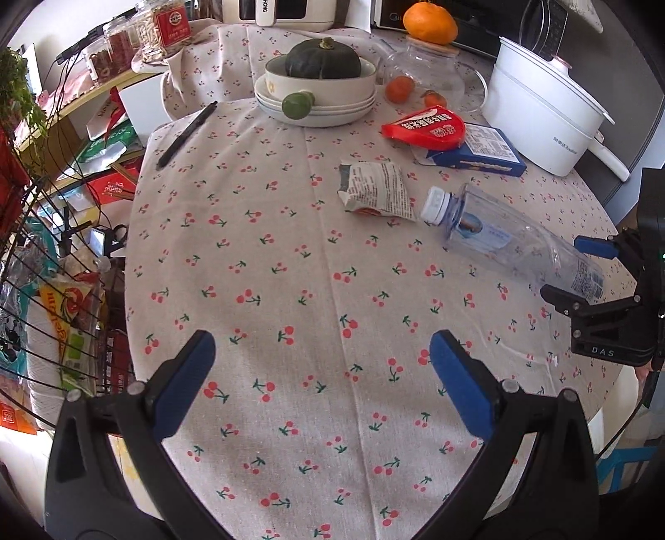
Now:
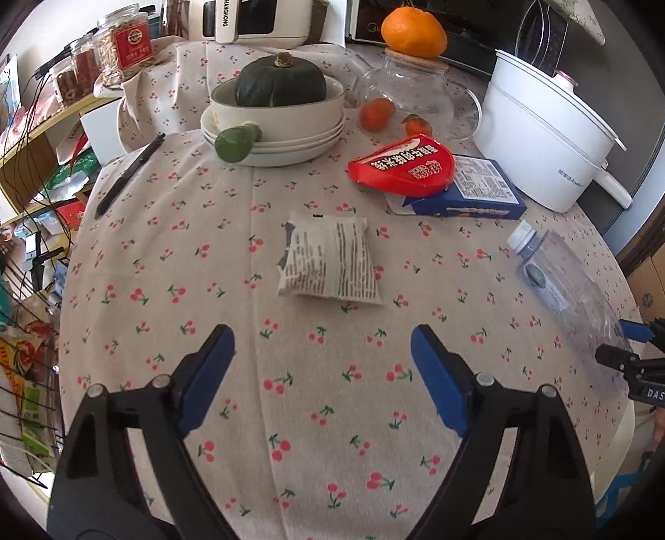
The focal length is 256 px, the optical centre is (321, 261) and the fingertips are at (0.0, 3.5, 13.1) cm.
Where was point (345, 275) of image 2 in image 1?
[390, 198]
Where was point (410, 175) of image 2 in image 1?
[431, 134]
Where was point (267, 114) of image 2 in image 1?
[318, 85]
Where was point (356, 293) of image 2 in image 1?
[398, 212]
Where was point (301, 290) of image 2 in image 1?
[361, 204]
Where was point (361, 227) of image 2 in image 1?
[398, 169]
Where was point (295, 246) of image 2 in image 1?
[353, 176]
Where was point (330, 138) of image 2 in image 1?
[366, 106]
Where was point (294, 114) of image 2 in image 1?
[338, 85]
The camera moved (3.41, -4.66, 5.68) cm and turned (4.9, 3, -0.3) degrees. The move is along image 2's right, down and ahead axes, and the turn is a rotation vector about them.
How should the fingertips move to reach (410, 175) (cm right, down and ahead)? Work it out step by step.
Same point in image 1: (431, 134)
Lens distortion: too large to triangulate
Depth ~ 20.8 cm
Right of the camera ~ 7.8 cm
Down from the camera ~ -7.7 cm
From the fingertips = (right, down, depth) - fingertips = (7.8, -7.7, 20.8) - (0.0, 3.5, 13.1) = (7.8, -11.2, 7.7) cm
Would the fingertips close on that exact spot? no
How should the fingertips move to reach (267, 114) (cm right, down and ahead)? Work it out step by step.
Same point in image 1: (318, 85)
Lens distortion: too large to triangulate
Depth ~ 19.6 cm
Right of the camera ~ -4.8 cm
Down from the camera ~ -13.0 cm
From the fingertips = (right, down, depth) - fingertips = (-4.8, -13.0, 19.6) - (0.0, 3.5, 13.1) = (-4.8, -16.5, 6.5) cm
Would the fingertips close on that exact spot? no
